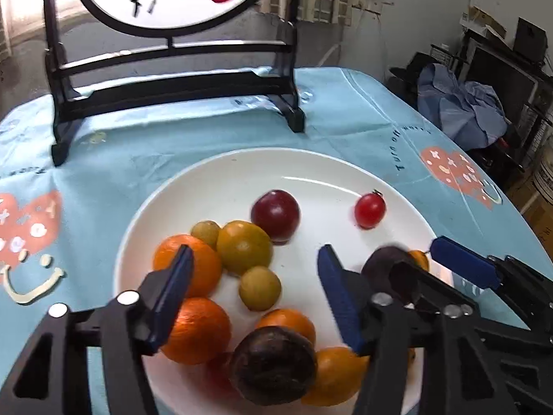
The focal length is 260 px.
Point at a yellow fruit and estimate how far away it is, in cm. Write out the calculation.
Position in the image: (244, 244)
Edge pixels: (236, 221), (251, 268)
Size in pixels = sqrt((251 - 236)**2 + (268 - 221)**2) = 49 px
Real size ~ 3.3 cm
Distance = focal length * real size / size in pixels = 260 * 3.3 / 49 = 17.5 cm
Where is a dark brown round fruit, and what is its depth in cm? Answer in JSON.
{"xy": [274, 365], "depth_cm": 8.9}
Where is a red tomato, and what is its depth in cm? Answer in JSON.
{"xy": [371, 206], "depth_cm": 21.1}
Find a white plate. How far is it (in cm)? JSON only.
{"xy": [218, 190], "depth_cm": 22.9}
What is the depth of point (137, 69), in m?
0.814
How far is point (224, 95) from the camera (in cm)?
35.9
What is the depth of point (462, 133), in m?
0.704
